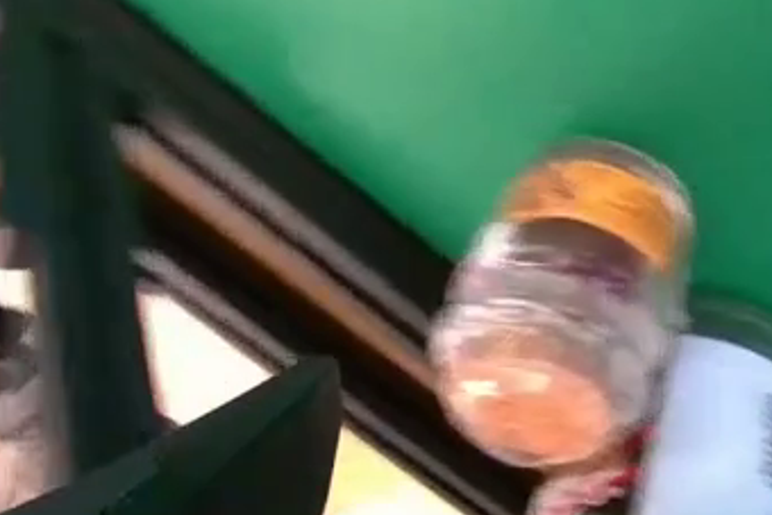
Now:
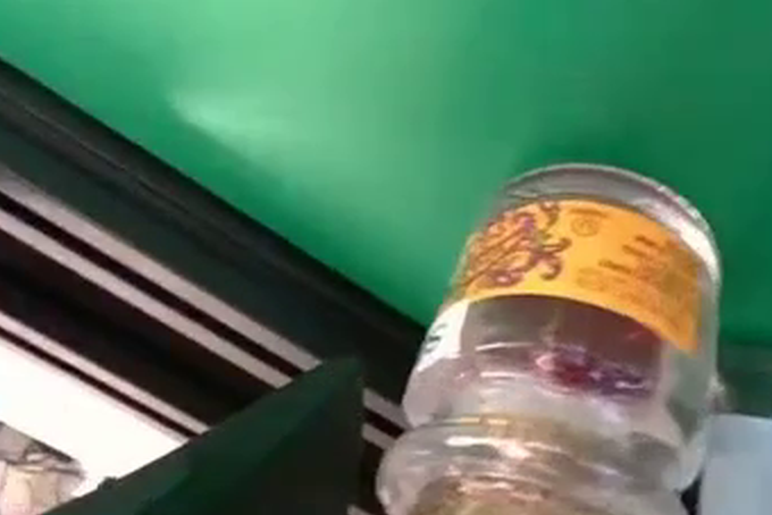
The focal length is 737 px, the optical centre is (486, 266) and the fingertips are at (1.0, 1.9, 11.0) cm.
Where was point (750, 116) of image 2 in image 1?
[716, 110]
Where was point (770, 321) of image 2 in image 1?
[729, 274]
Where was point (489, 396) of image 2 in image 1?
[523, 272]
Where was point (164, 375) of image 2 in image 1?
[268, 314]
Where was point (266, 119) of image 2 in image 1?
[360, 91]
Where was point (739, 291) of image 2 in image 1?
[709, 248]
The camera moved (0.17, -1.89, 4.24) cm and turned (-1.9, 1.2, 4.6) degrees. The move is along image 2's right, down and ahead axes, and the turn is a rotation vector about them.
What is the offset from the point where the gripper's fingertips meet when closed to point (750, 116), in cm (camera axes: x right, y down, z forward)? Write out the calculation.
Same point in image 1: (716, 110)
Lens distortion: small
Without the rotation = (716, 110) rotated by (1.9, -1.2, -4.6) degrees = (687, 68)
Disparity in x = 687 − 750 = -63 px
Pixels from centre = 687 − 486 = 201 px
Depth = (focal length × move right − pixels from centre × move ahead) / disparity = (737 × 0.17 − 201 × 4.24) / (-63) = (125.29 − 852.24) / (-63) = -726.95 / (-63) = 11.5 cm
Right of the camera = (x − centre x) × depth / focal length = (750 − 486) × 11.5 / 737 = 4.1 cm
Down from the camera = (y − centre y) × depth / focal length = (116 − 266) × 11.5 / 737 = -2.3 cm
From the fingertips = (right, down, depth) − fingertips = (4.1, -2.3, 11.5) − (1.0, 1.9, 11.0) = (3.1, -4.2, 0.5) cm
Between the fingers? no
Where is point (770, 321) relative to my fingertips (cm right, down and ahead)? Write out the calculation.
Same point in image 1: (729, 274)
Lens distortion: small
Without the rotation = (729, 274) rotated by (1.9, -1.2, -4.6) degrees = (711, 231)
Disparity in y = 231 − 321 = -90 px
Pixels from centre = 231 − 266 = -35 px
Depth = (focal length × move down − pixels from centre × move ahead) / disparity = (737 × (-1.89) − (-35) × 4.24) / (-90) = (-1392.93 − (-148.4)) / (-90) = -1244.53 / (-90) = 13.8 cm
Right of the camera = (x − centre x) × depth / focal length = (770 − 486) × 13.8 / 737 = 5.3 cm
Down from the camera = (y − centre y) × depth / focal length = (321 − 266) × 13.8 / 737 = 1.0 cm
From the fingertips = (right, down, depth) − fingertips = (5.3, 1.0, 13.8) − (1.0, 1.9, 11.0) = (4.3, -0.9, 2.8) cm
Between the fingers? no
